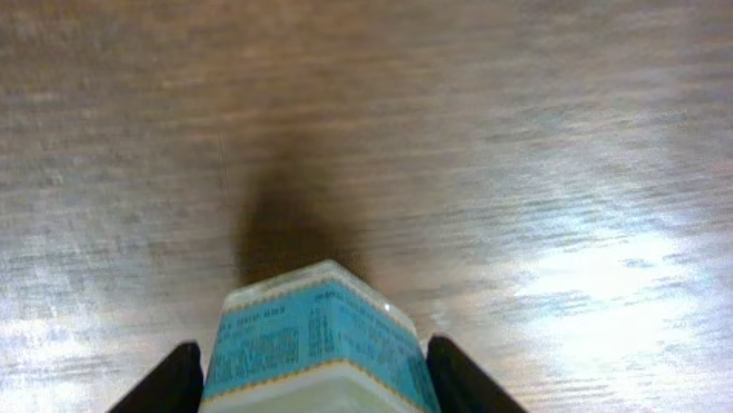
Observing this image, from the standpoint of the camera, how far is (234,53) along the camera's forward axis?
8.9 cm

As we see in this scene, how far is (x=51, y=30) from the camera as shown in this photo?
0.083 meters

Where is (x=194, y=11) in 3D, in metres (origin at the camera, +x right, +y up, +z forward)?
(-0.031, 0.035, 0.085)

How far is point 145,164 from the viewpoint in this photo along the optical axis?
96 millimetres

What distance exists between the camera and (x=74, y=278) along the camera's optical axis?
0.336 ft

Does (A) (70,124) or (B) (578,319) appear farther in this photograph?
(B) (578,319)

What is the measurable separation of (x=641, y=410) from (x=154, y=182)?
138 millimetres

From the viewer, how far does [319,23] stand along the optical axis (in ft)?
0.292

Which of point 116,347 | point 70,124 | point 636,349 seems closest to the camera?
point 70,124

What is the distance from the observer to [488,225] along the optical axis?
4.36 inches

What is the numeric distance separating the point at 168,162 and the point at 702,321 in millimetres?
132

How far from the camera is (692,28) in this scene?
9.9 cm

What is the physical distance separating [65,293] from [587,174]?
114mm

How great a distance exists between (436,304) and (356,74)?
0.184 ft

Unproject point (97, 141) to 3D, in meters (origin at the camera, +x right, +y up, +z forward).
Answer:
(-0.053, 0.013, 0.093)

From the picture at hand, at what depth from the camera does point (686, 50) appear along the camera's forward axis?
10.1cm

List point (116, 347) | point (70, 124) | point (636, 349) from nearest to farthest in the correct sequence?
point (70, 124), point (116, 347), point (636, 349)

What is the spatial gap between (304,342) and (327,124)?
1.68 inches

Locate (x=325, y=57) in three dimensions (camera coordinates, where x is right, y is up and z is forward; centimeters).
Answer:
(-0.8, 2.8, 9.2)

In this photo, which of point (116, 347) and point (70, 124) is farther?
point (116, 347)

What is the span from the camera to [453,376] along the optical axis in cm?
7.9
